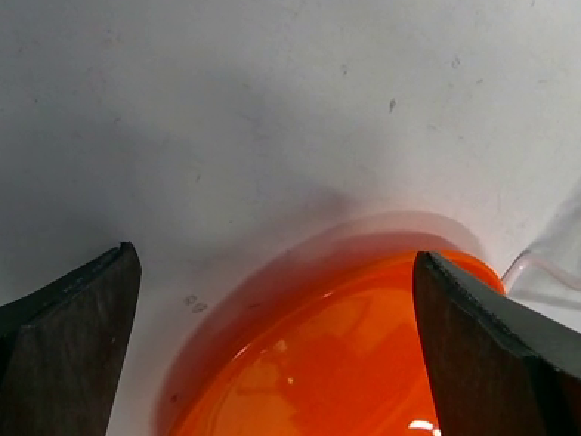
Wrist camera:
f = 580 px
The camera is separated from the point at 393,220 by 0.200 m.
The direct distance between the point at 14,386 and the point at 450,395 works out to 0.078 m.
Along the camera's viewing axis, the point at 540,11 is 0.177 m out.
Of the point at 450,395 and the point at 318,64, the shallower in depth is the point at 450,395.
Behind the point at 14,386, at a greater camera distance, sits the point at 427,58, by 0.078 m.
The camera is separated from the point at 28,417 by 0.093 m.
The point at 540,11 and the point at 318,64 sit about 0.081 m from each other.
